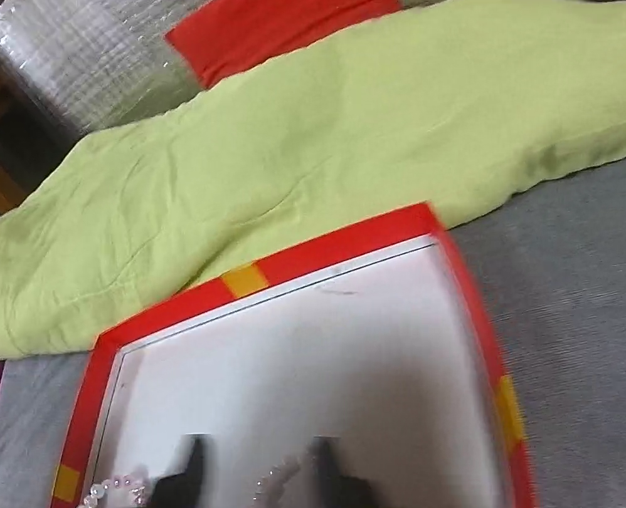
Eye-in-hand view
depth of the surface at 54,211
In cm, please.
Roughly 40.7 cm.
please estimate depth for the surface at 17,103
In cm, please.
Roughly 70.2 cm.
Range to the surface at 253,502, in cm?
Roughly 14.9 cm.
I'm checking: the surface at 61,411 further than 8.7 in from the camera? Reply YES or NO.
YES.
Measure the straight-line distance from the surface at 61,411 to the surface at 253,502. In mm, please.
Roughly 244 mm.
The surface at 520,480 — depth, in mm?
Roughly 98 mm.
